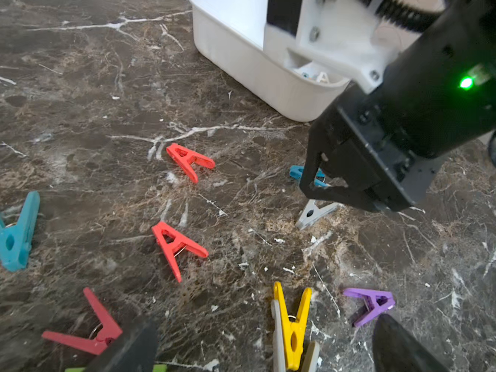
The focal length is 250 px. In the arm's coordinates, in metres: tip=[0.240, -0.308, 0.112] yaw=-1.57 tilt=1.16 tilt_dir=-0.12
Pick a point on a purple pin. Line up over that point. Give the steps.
Purple pin: pixel (372, 303)
Spot straight below the gripper: (221, 361)
Error right in the picture ≈ 0.125 m
Error up in the picture ≈ 0.042 m
Picture right, in the arm's axes = (cos(yaw), sin(yaw)) = (cos(-1.57), sin(-1.57)) = (0.001, -1.000)
Picture up, in the arm's axes = (-sin(yaw), cos(yaw)) = (1.000, 0.001)
Move = error right * picture right + error up * picture up = 0.125 * (0.001, -1.000) + 0.042 * (1.000, 0.001) = (0.042, -0.125) m
Target = tip + move = (0.240, -0.308) + (0.042, -0.125) = (0.282, -0.433) m
Length of the move = sqrt(0.042^2 + (-0.125)^2) = 0.132 m
Lined up before moving (within 0.02 m)? 0.132 >= 0.02, so no
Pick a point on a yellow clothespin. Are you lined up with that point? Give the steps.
Yellow clothespin: pixel (291, 332)
Spot straight below the gripper: (221, 361)
Error right in the picture ≈ 0.048 m
Error up in the picture ≈ 0.017 m
Picture right, in the arm's axes = (cos(yaw), sin(yaw)) = (cos(-1.57), sin(-1.57)) = (0.001, -1.000)
Picture up, in the arm's axes = (-sin(yaw), cos(yaw)) = (1.000, 0.001)
Move = error right * picture right + error up * picture up = 0.048 * (0.001, -1.000) + 0.017 * (1.000, 0.001) = (0.017, -0.048) m
Target = tip + move = (0.240, -0.308) + (0.017, -0.048) = (0.257, -0.356) m
Length of the move = sqrt(0.017^2 + (-0.048)^2) = 0.051 m
Lined up (within 0.02 m)? 0.051 >= 0.02, so no
